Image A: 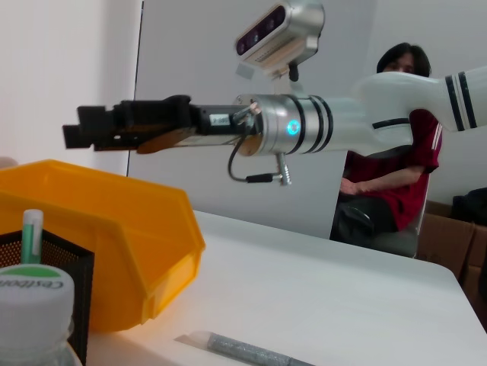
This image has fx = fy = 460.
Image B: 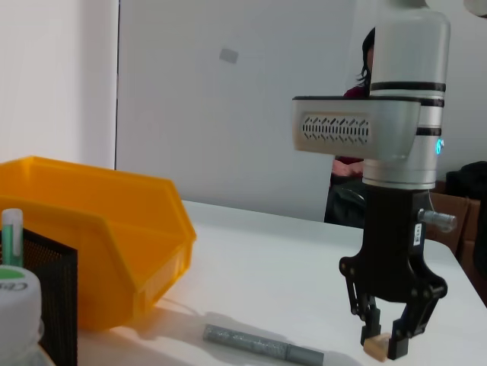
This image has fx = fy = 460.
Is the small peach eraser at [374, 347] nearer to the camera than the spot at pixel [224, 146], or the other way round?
I'd say the small peach eraser at [374, 347].

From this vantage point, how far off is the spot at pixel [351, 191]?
Looks like 181 centimetres.

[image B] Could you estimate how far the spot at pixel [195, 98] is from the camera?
That's 81 centimetres.

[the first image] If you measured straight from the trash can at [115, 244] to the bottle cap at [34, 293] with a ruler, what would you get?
Straight line: 26 centimetres.

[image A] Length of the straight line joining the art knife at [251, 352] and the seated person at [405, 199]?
175 centimetres or so.

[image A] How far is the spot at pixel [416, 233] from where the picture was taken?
Estimated at 214 centimetres.

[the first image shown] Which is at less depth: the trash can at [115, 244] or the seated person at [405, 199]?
Looks like the trash can.

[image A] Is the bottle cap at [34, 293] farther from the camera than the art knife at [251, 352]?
no

